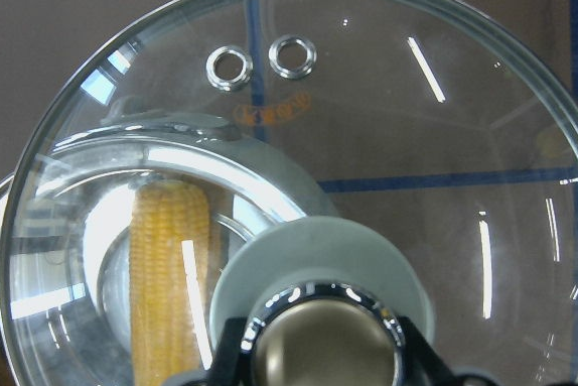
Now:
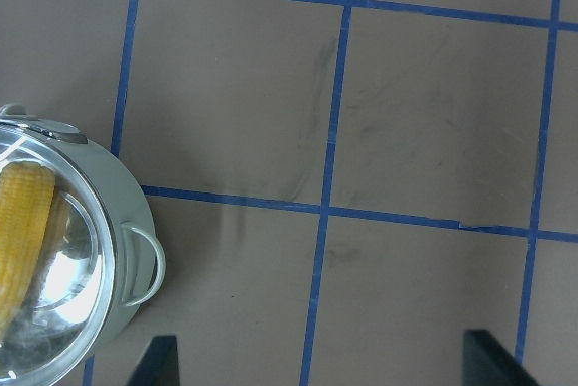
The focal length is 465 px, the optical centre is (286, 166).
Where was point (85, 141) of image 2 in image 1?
[240, 134]
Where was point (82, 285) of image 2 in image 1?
hidden
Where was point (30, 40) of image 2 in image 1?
[108, 4]
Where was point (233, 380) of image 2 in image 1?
out of view
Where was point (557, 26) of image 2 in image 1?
out of view
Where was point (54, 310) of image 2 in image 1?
out of view
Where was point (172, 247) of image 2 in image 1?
hidden
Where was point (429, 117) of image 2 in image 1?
out of view
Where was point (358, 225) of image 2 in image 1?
out of view
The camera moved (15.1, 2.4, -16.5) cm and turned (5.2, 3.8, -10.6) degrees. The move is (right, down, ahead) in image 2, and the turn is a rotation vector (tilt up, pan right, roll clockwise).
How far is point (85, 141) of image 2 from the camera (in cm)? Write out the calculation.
In image 1: (240, 134)
Lens distortion: small
Without the rotation = (240, 134) rotated by (-5.2, -3.8, 10.6) degrees = (212, 165)
Parallax in x = 212 - 85 = 127 px
Pixels from centre = 212 - 286 = -74 px
Depth = (focal length · move right - pixels from centre · move ahead) / parallax = (465 · 15.1 - (-74) · (-16.5)) / 127 = (7021.5 - 1221) / 127 = 5800.5 / 127 = 45.7 cm
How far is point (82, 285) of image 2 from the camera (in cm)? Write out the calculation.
In image 1: hidden, so can't triangulate
Depth ≈ 47.5 cm
